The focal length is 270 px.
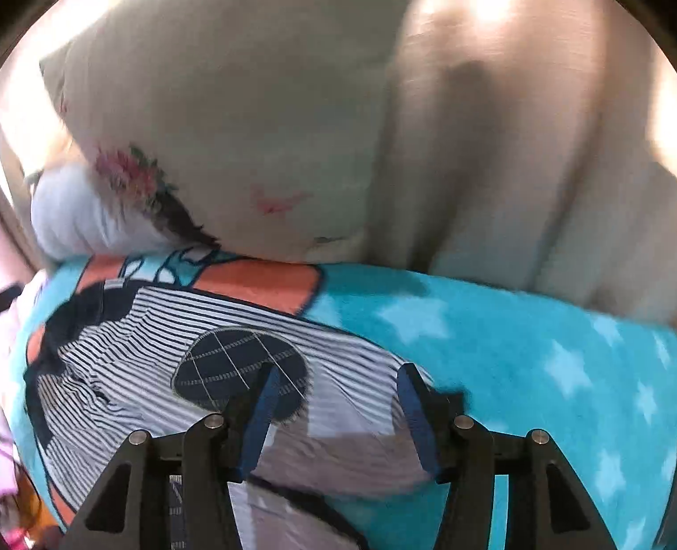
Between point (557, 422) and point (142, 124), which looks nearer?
point (142, 124)

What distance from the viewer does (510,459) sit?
0.06 m

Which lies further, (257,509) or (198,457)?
(257,509)

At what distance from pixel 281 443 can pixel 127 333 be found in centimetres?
21.4

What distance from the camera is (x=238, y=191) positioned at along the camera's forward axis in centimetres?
17.0

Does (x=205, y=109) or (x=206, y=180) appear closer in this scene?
(x=205, y=109)

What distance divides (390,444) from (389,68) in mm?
219

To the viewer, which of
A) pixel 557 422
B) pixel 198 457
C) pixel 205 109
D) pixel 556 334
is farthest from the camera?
pixel 556 334

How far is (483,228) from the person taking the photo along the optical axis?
0.668 feet

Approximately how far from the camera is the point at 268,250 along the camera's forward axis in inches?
9.59

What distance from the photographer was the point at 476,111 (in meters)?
0.15

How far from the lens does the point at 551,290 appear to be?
22.2 centimetres

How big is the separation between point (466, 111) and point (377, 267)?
16.4 centimetres

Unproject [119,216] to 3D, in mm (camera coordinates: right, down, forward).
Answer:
(-281, -83, 262)

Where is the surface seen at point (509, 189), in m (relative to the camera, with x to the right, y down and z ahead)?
(0.123, -0.064, 0.164)

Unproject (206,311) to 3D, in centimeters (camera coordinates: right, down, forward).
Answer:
(-12.5, 3.3, 23.5)

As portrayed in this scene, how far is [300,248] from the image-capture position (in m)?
0.25

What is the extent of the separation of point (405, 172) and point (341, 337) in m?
0.14

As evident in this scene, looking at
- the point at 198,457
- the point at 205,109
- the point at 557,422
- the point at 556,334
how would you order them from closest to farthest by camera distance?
the point at 198,457 < the point at 205,109 < the point at 557,422 < the point at 556,334

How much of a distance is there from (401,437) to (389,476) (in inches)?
1.13

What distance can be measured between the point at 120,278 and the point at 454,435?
0.41 m

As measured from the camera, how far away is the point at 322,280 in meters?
0.25

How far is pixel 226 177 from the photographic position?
0.518 feet
